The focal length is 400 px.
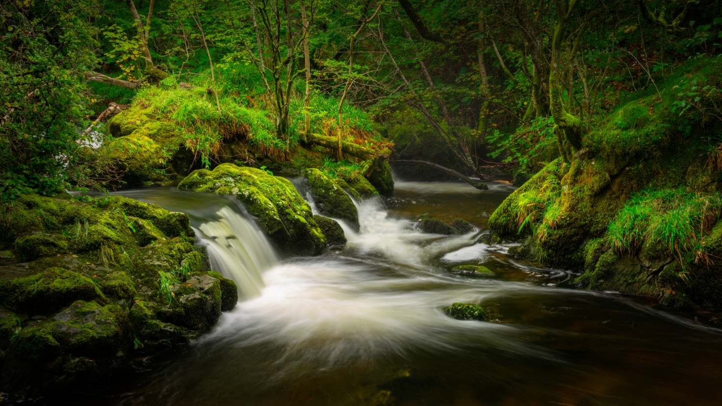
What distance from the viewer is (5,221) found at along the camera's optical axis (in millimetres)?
3623

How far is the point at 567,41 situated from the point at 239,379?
22.8ft

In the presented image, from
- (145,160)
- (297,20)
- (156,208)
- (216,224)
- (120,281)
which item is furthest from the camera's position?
(297,20)

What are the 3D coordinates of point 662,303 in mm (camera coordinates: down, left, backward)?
(1147, -3451, -4605)

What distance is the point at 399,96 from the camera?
37.2ft

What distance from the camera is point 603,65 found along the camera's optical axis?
21.2ft

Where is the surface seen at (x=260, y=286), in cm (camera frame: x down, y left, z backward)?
(118, 143, -574)

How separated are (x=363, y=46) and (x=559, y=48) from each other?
967 centimetres

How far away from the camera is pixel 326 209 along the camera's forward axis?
30.2 ft

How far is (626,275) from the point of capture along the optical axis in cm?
507

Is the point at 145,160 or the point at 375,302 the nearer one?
the point at 375,302

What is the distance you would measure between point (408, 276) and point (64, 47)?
5.32 m

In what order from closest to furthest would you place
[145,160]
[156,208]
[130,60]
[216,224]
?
[156,208] < [216,224] < [145,160] < [130,60]

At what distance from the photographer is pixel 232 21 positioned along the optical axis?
9.94m

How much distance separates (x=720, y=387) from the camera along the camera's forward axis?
10.1ft

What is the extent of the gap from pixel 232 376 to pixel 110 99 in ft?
49.7

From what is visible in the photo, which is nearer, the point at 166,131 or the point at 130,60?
the point at 166,131

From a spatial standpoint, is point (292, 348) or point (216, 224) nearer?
point (292, 348)

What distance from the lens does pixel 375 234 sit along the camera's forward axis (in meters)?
9.34

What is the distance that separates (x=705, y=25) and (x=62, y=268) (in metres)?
7.84

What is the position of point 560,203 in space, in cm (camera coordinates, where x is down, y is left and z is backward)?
(1, -304, -615)

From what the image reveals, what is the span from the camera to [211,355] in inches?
150

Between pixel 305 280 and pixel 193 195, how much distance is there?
2.73 metres
